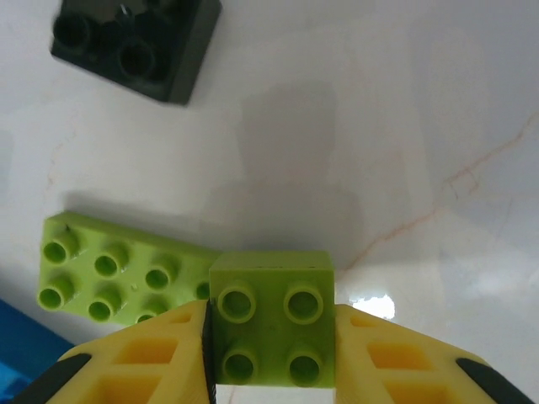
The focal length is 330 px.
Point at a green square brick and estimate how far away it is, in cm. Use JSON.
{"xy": [271, 318], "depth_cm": 8.0}
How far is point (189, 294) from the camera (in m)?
0.103
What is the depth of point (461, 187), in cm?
10.2
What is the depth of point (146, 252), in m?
0.102
